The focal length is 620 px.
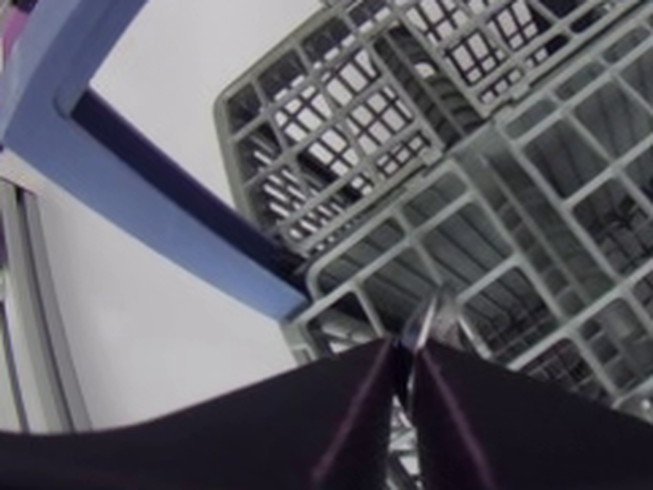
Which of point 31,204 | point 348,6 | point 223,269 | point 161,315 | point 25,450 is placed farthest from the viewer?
point 31,204

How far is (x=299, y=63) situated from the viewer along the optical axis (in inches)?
7.21

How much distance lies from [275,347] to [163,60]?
25.5 cm

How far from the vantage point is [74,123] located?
86 millimetres

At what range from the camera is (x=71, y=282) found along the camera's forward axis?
1.356 feet

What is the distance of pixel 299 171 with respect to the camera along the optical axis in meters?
0.171

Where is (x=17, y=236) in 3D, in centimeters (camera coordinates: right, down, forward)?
(-23.5, -0.2, 42.6)

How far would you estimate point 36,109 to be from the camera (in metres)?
0.081

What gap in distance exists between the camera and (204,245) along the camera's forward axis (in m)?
0.121

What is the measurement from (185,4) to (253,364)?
30.2 centimetres

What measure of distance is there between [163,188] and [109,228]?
32.4 centimetres

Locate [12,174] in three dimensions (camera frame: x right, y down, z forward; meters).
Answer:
(-0.299, -0.059, 0.526)

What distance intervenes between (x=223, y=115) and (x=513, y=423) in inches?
5.73

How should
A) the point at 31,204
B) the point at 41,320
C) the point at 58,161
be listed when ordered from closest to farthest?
the point at 58,161 → the point at 41,320 → the point at 31,204

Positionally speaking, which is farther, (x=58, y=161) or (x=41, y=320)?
(x=41, y=320)

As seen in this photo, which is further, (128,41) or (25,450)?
(128,41)

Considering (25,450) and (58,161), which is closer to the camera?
(25,450)

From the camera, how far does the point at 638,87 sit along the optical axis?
12.8cm

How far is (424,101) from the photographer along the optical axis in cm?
15.8

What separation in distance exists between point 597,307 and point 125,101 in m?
0.419

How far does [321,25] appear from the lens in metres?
0.181

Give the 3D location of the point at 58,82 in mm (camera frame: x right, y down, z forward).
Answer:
(-38, -22, 79)

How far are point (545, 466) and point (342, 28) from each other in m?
0.159
